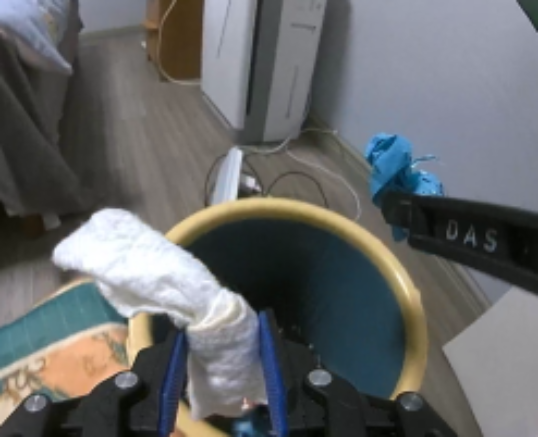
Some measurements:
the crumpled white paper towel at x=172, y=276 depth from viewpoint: 10 cm.
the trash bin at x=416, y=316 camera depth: 25 cm.
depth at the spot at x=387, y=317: 28 cm.
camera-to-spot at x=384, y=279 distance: 29 cm.
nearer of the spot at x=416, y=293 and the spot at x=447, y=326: The spot at x=416, y=293.
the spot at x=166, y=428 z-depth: 6 cm.
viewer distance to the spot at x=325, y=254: 34 cm.
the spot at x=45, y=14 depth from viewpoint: 47 cm.
